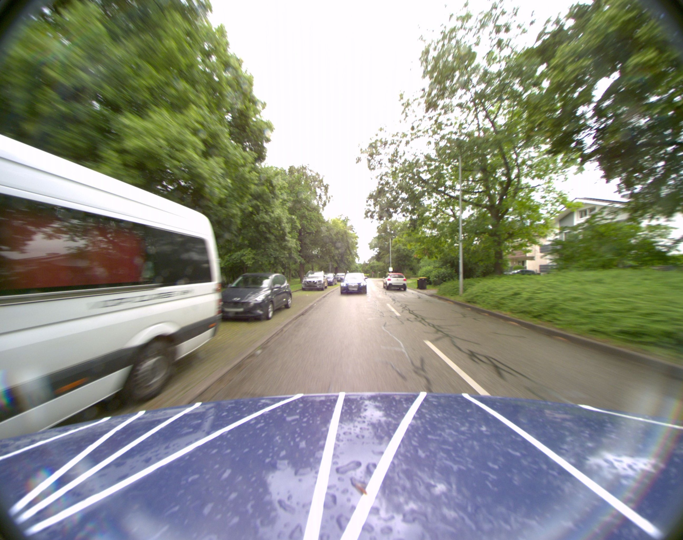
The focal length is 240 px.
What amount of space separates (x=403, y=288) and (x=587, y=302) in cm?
1246

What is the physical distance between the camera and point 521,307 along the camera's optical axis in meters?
8.03

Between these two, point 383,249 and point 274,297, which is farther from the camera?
point 383,249

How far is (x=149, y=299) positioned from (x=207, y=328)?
1.28 meters

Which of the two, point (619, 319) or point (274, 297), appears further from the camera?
point (274, 297)

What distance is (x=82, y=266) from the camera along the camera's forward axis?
2292 millimetres

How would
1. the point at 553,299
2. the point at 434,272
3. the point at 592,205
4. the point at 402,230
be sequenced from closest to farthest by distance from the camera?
the point at 553,299 → the point at 434,272 → the point at 592,205 → the point at 402,230

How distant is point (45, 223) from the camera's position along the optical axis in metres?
1.94

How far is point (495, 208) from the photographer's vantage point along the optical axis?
14446 mm

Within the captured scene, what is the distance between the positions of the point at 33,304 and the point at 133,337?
89 centimetres

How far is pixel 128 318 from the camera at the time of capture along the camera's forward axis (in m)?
2.57

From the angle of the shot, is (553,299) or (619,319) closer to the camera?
(619,319)

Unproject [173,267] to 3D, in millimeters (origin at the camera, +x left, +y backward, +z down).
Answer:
(2352, -3333, -77)

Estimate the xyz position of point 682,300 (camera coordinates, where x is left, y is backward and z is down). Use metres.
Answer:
(-7.31, -5.16, 0.61)

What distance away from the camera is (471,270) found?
22.4 meters

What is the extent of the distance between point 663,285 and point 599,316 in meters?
2.62

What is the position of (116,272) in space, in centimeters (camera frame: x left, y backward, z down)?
(246, -260, -1)

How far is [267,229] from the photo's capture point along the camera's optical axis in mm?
12619

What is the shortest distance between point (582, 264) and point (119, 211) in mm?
14971

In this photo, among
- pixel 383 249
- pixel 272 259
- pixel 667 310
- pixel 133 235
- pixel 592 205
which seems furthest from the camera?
pixel 383 249

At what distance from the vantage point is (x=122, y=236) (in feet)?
8.48

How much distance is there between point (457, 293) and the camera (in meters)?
13.9

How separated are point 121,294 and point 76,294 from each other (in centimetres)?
40
